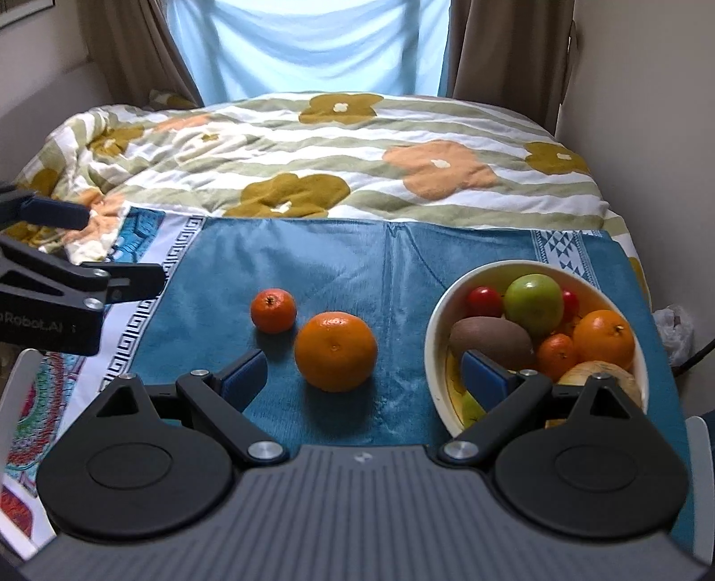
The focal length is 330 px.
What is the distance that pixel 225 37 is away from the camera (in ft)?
3.82

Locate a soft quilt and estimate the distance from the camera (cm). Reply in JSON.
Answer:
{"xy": [358, 152], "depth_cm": 83.2}

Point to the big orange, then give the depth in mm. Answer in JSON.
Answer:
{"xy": [336, 357], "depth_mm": 214}

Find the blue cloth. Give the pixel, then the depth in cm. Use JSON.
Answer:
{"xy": [339, 263], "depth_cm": 32.4}

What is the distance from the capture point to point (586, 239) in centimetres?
33.7

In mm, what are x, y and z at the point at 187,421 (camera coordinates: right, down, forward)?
(-51, 42, 80)

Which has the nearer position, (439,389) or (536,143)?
(439,389)

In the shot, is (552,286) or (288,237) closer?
(552,286)

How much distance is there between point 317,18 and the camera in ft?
3.70

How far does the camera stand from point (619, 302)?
27.7 centimetres

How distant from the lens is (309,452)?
0.06m

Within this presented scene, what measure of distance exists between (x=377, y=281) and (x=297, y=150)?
2.249ft

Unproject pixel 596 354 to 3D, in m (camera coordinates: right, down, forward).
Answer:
(0.180, 0.060, 0.204)

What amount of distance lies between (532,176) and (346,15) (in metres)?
1.06

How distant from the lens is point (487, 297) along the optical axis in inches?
10.00

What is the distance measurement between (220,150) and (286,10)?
82.4 centimetres

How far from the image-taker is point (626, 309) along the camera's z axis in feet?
0.88

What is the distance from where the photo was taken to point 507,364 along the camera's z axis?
0.695 ft

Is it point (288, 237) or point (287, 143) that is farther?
point (287, 143)

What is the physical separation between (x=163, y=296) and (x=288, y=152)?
0.68 metres
